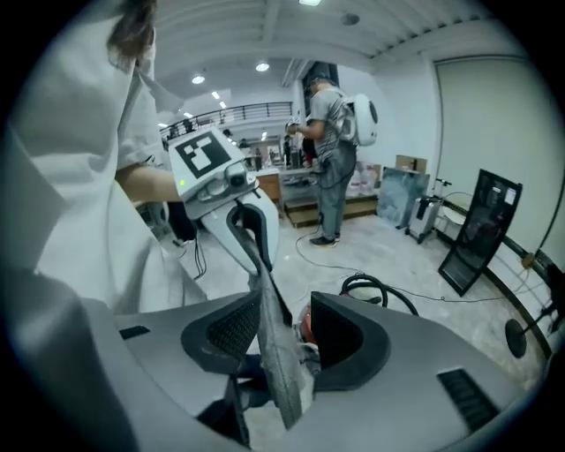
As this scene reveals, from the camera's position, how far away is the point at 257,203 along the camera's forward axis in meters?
0.175

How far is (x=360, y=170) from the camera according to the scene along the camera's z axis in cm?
226.2

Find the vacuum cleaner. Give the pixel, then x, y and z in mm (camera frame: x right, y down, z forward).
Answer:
(304,325), at (80, 412, 479)

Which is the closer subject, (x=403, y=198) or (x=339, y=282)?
(x=339, y=282)

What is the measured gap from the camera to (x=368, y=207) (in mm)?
2080

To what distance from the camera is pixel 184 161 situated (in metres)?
0.121

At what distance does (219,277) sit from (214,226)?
135.9 centimetres

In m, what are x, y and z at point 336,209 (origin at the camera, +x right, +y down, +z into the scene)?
(0.561, -0.187, 1.378)

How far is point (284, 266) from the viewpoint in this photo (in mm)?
1327

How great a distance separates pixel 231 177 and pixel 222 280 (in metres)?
1.360

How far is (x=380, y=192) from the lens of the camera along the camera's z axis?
6.003 ft

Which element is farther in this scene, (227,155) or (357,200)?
(357,200)

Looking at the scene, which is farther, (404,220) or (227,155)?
(404,220)

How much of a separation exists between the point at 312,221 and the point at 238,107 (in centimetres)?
760.4

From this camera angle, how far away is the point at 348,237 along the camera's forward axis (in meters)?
1.608

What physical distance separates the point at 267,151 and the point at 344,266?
6682 millimetres

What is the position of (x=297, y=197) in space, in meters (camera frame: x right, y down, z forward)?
(0.238, -0.544, 2.394)

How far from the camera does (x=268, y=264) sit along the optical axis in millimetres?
160
